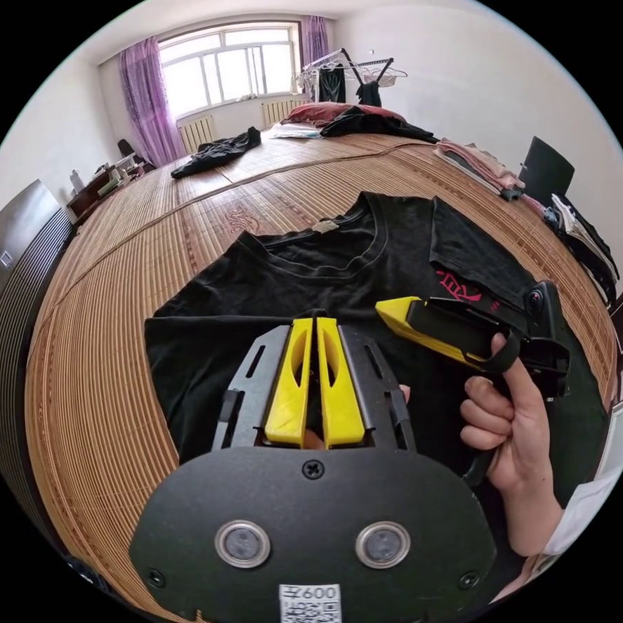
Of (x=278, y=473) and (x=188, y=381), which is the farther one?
(x=188, y=381)

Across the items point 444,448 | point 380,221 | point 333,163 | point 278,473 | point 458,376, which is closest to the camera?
point 278,473

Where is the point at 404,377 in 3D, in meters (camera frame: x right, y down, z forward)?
(0.122, 0.085, 0.232)

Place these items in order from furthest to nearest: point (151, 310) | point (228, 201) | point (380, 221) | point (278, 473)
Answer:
point (228, 201)
point (380, 221)
point (151, 310)
point (278, 473)

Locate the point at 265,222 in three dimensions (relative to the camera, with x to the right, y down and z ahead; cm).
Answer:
(-10.3, -20.3, 42.0)

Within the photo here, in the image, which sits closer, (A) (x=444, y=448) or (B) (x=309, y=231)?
(A) (x=444, y=448)

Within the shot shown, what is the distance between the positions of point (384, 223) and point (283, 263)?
0.240 metres

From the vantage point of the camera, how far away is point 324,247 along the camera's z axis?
14.15 inches

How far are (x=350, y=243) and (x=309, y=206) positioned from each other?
6.66 inches

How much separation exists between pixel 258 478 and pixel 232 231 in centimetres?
46.3

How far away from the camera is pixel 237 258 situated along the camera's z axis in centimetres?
33.6

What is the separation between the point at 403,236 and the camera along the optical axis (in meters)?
0.378

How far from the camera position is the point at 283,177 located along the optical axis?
1.817ft

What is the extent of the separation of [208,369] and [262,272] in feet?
0.593

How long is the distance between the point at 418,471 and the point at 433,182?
864 millimetres

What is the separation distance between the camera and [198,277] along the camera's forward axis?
322 mm

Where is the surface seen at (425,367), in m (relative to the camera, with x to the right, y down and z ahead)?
(0.157, 0.075, 0.237)

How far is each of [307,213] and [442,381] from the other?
1.400 feet

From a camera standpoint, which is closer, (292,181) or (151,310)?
(151,310)

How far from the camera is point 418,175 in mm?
587

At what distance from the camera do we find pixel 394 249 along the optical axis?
0.352m

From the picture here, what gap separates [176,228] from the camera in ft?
1.445

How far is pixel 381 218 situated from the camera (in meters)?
0.398
